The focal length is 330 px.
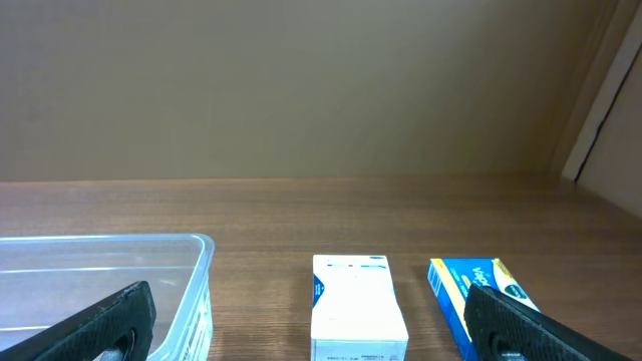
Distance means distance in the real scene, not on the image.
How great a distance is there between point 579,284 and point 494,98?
35.7cm

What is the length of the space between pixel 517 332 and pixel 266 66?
545mm

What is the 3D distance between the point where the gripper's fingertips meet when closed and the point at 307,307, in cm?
26.3

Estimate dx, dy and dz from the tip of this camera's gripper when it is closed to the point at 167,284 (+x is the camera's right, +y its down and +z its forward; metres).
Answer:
(-0.137, 0.060, 0.198)

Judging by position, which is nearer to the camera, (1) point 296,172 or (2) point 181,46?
(2) point 181,46

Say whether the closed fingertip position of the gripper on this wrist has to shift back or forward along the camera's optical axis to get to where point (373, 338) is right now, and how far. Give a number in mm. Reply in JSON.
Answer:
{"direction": "forward", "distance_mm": 165}

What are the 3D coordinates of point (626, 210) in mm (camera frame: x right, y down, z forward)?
(521, 52, 545)

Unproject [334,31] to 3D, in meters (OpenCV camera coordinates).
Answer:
(0.027, -0.244, 0.535)

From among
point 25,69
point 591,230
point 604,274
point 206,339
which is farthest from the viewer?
point 25,69

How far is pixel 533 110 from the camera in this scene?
0.618m

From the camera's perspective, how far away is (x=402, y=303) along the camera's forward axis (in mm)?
344

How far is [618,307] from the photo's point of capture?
34.3cm

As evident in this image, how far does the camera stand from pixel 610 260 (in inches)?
16.32

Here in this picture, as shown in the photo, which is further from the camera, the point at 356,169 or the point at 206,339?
the point at 356,169

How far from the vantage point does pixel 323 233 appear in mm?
464

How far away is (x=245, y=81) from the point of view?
0.559 m

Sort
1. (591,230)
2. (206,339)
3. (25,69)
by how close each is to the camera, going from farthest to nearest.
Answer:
(25,69) → (591,230) → (206,339)

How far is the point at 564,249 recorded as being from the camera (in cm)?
43.6

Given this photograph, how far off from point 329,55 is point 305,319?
0.418 meters

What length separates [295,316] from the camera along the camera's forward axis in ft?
1.072

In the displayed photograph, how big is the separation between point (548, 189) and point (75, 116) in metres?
0.866

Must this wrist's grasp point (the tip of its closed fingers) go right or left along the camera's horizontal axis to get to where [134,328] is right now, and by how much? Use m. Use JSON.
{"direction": "left", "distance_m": 0.048}

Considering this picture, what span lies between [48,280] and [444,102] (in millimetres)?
614

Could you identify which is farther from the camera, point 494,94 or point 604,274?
point 494,94

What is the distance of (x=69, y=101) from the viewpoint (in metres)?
0.552

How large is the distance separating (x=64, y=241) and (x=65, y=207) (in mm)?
297

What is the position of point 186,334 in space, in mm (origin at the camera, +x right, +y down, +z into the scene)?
(-84, 98, 205)
